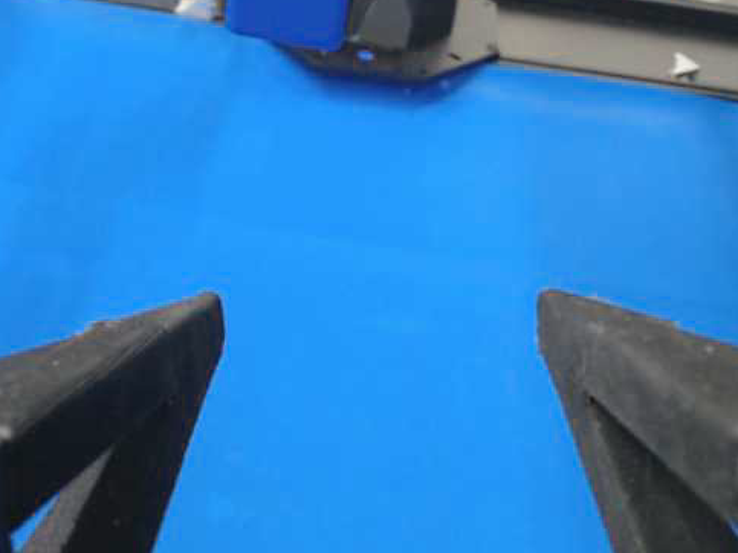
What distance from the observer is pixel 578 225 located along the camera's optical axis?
0.645 m

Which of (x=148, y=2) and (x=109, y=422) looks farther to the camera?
(x=148, y=2)

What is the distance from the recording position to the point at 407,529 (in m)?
0.451

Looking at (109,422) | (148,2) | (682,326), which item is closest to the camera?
(109,422)

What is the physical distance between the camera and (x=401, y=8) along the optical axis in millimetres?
735

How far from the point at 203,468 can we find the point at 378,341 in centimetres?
12.5

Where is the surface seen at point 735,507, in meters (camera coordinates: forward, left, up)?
(0.087, -0.032, -0.020)

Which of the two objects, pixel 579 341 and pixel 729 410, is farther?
pixel 579 341

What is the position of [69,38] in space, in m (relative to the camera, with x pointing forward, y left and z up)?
(0.719, 0.216, 0.171)

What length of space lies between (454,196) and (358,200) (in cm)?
6.6

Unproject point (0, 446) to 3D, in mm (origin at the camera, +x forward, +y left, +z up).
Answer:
(88, 32, -15)

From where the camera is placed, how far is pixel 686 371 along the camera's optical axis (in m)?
0.104

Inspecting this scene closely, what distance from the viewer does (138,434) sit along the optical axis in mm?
132

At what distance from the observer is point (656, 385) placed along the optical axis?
105mm

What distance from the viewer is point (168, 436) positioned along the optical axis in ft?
0.440

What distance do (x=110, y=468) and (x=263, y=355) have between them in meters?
0.391

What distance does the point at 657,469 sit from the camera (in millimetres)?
124

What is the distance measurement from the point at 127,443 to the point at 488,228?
512 millimetres

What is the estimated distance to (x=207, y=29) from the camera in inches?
29.87

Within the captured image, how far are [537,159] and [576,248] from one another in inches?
3.69

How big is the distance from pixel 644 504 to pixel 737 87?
757mm

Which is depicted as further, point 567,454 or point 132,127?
point 132,127

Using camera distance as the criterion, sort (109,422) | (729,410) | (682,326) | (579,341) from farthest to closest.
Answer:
(682,326) → (579,341) → (109,422) → (729,410)
